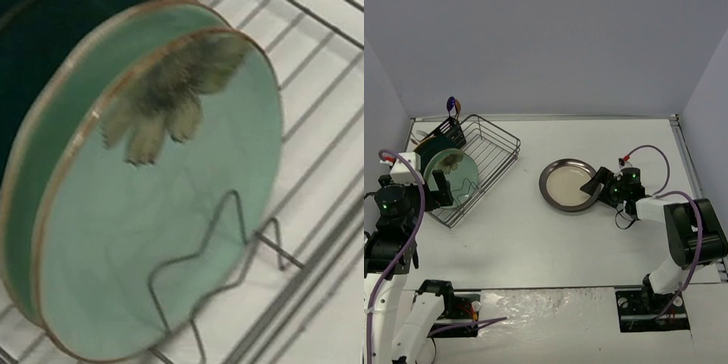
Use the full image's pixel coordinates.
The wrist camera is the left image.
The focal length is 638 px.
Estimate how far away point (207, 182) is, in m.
0.363
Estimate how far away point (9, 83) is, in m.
0.289
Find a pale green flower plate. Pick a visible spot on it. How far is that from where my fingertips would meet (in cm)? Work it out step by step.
Where the fingertips would meet: pixel (175, 335), depth ~ 14.9 cm
Pale green flower plate: pixel (158, 189), depth ~ 33.0 cm
Forward = object depth - fingertip depth = 33.0 - 14.9 = 18.1 cm
Right of the fingertips ~ -1.5 cm
Down from the fingertips ~ -5.5 cm
Straight-line distance = sqrt(forward**2 + right**2 + down**2) = sqrt(18.1**2 + (-1.5)**2 + (-5.5)**2) = 19.0 cm
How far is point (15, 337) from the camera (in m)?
0.416
